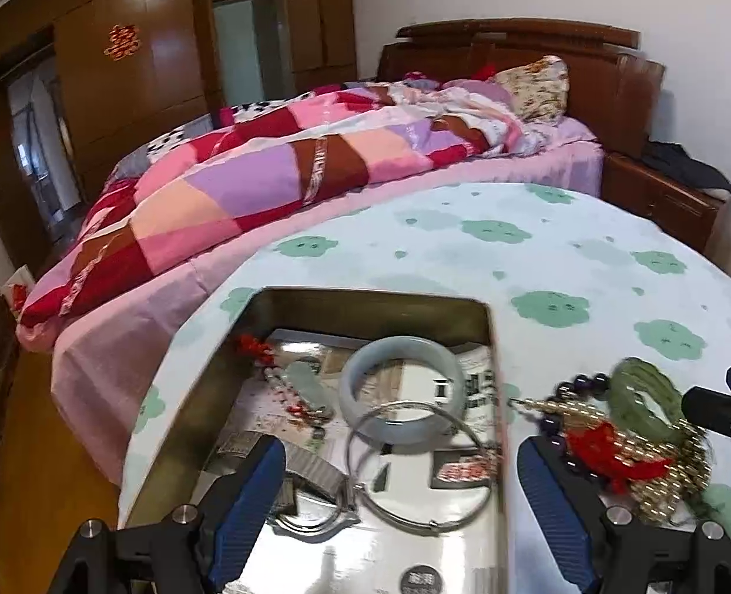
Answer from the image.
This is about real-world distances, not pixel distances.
How long would a straight line from pixel <238, 94> to pixel <227, 253> be?
3.397 m
Range to pixel <227, 253>?
0.708 m
distance from pixel <233, 383> to pixel <451, 524>?
0.145 m
From this vantage point, how far off is pixel <288, 161>?
0.801 m
Need to know if pixel <451, 524> is further from the camera than pixel <479, 171>. True or false?
false
Estimate the camera's range to pixel <238, 94>.
3.201 m
which is deeper pixel <186, 266> or pixel <233, 383>
pixel <186, 266>
